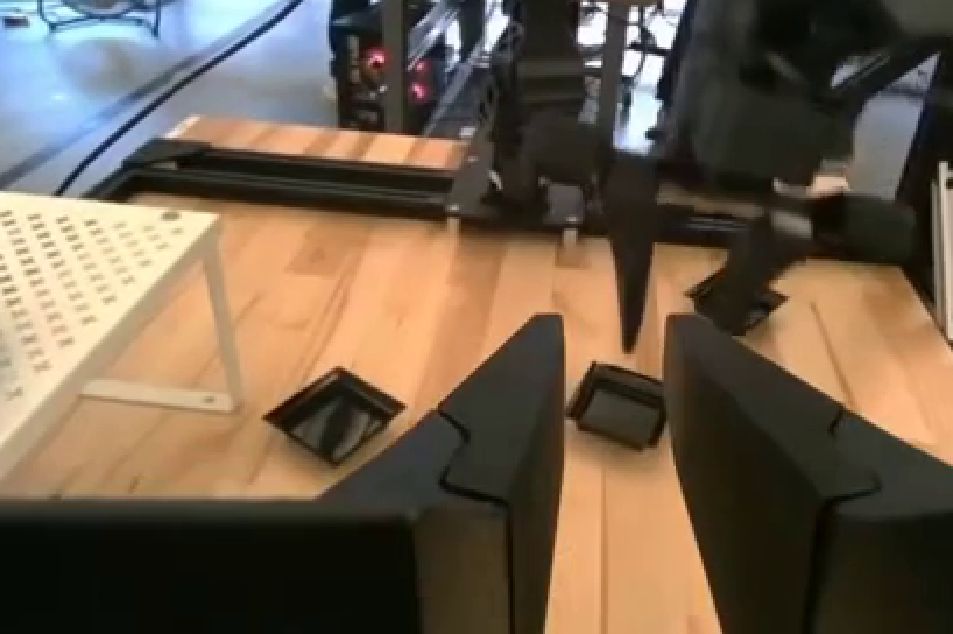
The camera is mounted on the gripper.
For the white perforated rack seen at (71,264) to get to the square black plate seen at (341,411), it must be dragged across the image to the right.
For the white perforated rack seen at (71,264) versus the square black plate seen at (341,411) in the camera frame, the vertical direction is up.
